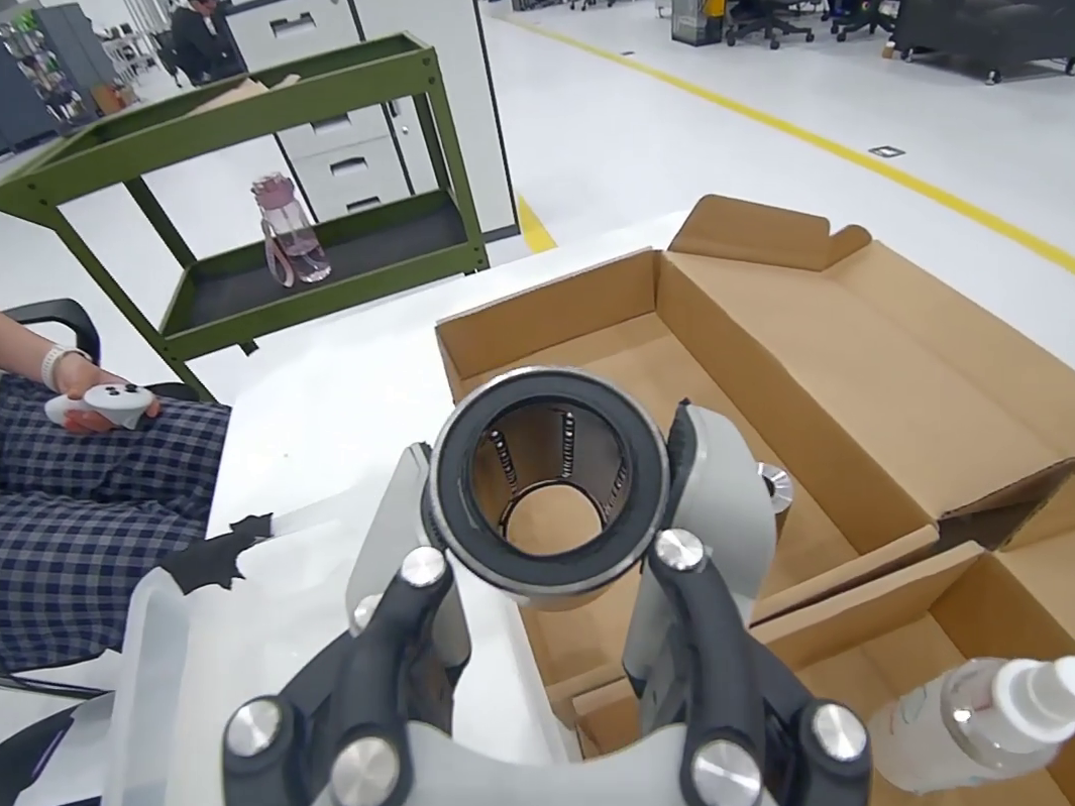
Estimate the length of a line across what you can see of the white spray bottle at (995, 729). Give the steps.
True size ~ 4.2 cm
Edges: (981, 657), (1006, 780)
Size in pixels = sqrt((1006 - 981)**2 + (780 - 657)**2) = 126 px
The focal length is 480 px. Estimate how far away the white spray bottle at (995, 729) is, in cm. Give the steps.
Depth = focal length * true size / size in pixels = 480 * 4.2 / 126 = 16.0 cm
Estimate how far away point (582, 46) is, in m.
4.002
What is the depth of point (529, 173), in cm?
232.4
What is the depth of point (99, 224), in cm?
276.5
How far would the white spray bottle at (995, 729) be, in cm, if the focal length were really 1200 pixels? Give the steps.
Depth = focal length * true size / size in pixels = 1200 * 4.2 / 126 = 40.0 cm
